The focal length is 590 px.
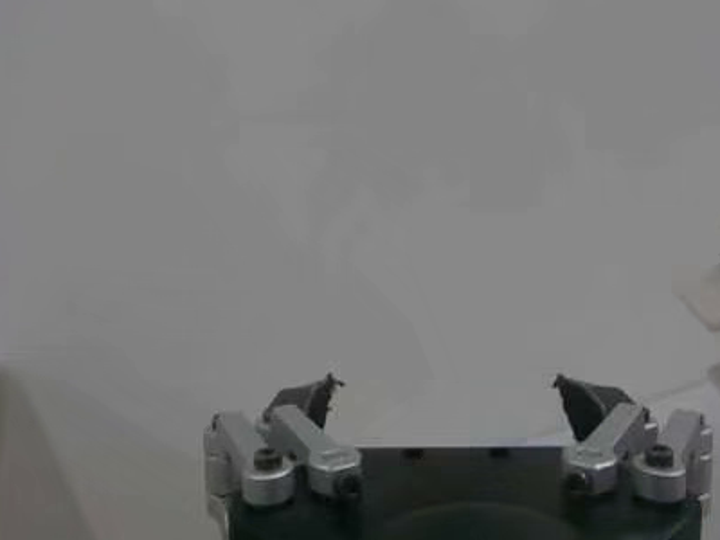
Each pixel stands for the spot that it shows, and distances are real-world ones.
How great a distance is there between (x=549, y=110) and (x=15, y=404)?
0.62 m

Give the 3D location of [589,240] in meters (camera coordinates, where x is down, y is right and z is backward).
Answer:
(-0.030, 0.236, -0.588)

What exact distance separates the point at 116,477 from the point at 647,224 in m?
0.63

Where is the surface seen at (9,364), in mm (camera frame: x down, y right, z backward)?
(96, -358, -643)

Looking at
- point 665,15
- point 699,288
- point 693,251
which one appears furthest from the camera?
point 693,251

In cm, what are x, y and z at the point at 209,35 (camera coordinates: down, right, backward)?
(-22.0, -14.0, -56.2)

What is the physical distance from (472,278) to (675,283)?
216 mm

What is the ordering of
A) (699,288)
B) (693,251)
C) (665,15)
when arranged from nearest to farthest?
(699,288) < (665,15) < (693,251)

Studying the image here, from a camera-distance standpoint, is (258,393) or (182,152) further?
(258,393)

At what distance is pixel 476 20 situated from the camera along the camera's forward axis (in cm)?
54.4

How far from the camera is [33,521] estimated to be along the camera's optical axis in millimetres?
688

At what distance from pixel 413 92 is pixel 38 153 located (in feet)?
1.20

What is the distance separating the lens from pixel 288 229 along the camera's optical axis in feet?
1.97

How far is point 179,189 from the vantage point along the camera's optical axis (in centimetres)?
59.5

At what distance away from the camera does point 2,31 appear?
22.41 inches

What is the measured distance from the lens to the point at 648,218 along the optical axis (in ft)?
1.90

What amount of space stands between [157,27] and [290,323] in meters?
0.31

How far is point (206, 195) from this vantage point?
0.60 m

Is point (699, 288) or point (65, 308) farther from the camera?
point (65, 308)

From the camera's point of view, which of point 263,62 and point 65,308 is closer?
point 263,62

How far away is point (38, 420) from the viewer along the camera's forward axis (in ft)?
2.16

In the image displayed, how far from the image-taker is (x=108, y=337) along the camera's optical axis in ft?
2.08

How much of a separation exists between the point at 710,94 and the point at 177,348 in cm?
59.5
